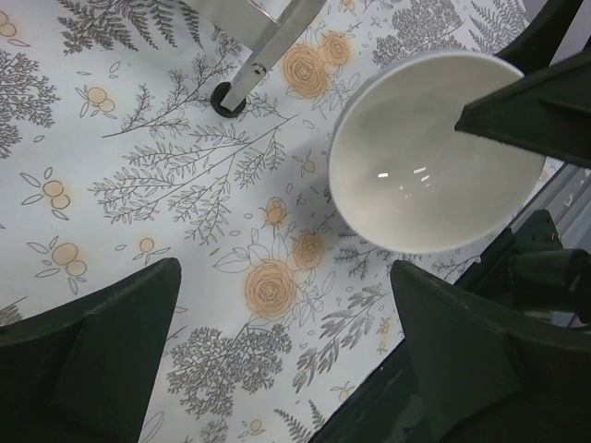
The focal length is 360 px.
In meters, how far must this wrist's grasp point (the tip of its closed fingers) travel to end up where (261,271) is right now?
0.106

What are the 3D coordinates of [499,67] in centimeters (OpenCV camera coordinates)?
(10.2, -7.6, 17.4)

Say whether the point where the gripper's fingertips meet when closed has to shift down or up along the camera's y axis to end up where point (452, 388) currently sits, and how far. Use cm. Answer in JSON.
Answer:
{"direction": "down", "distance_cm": 2.5}

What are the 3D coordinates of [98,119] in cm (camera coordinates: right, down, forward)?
(-11.2, -6.2, 21.2)

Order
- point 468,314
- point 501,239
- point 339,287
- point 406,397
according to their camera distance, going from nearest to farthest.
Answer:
point 468,314, point 339,287, point 406,397, point 501,239

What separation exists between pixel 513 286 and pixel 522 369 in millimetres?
361

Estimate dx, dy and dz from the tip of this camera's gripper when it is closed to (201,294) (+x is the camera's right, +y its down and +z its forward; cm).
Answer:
(-5.4, 2.7, 8.2)

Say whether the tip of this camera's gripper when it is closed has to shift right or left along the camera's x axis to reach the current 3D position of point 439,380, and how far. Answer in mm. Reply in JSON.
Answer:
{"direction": "right", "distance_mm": 45}

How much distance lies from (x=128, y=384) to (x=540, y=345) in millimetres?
102

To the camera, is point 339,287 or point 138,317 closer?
point 138,317

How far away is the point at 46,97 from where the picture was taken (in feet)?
0.658

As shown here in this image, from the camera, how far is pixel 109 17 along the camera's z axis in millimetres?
220

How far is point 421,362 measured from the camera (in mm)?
117

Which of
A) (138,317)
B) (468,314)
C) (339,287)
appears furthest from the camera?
(339,287)

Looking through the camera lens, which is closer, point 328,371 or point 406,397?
point 328,371

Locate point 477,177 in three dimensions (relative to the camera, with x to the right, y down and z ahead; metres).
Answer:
(0.120, -0.030, 0.228)

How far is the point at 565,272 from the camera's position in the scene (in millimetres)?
328

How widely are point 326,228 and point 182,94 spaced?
0.140 m

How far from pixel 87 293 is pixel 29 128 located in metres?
0.095

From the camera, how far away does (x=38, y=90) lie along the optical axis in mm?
199

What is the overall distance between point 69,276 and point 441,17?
413mm

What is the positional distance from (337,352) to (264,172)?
0.482ft

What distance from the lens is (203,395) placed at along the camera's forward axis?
0.744 feet

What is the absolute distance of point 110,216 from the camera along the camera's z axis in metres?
0.211

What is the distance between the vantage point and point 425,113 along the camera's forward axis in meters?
0.224

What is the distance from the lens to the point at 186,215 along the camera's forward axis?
0.760ft
